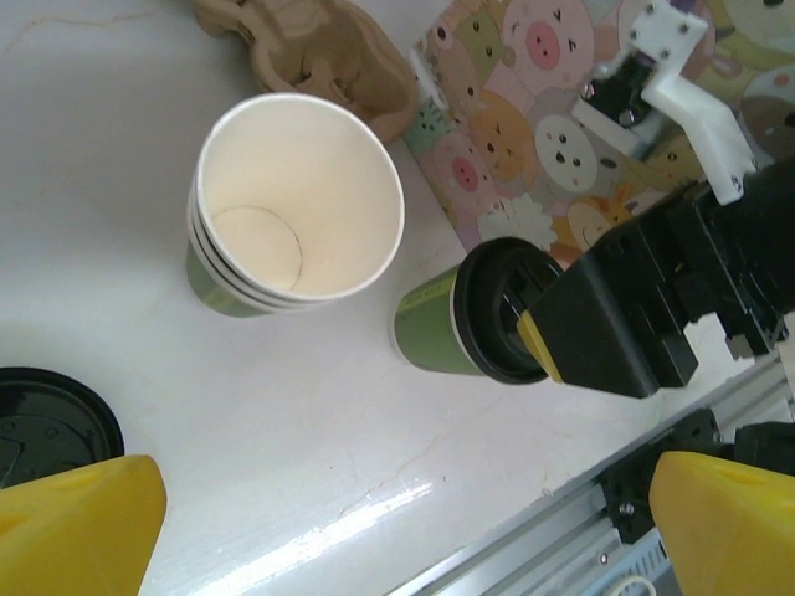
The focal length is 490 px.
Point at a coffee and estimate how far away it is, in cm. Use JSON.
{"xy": [432, 328], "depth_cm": 30.3}
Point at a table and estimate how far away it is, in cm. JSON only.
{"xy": [250, 422], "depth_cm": 30.7}
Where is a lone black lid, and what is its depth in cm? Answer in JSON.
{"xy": [51, 425], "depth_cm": 22.9}
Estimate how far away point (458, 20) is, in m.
0.318
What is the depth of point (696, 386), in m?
0.556
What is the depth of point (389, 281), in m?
0.377
